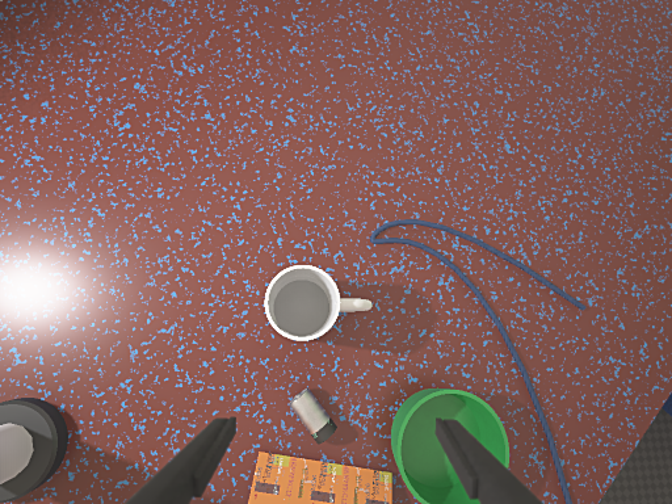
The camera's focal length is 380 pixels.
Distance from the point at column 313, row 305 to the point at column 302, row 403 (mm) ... 104 mm
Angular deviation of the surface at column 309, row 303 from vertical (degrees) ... 90 deg
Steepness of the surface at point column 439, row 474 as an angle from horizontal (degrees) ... 0 deg
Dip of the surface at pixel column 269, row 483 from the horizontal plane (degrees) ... 30 deg
